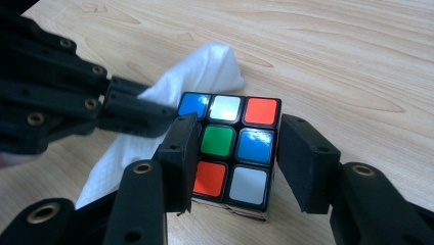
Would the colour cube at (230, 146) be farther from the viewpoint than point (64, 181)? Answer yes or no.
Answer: No.
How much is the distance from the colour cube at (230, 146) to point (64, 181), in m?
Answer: 0.168 m.
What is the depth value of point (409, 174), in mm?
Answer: 131 mm.
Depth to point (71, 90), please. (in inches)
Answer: 4.6 in.
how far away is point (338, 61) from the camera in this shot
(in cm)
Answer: 17.8 cm.
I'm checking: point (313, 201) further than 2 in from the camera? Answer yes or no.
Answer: Yes.
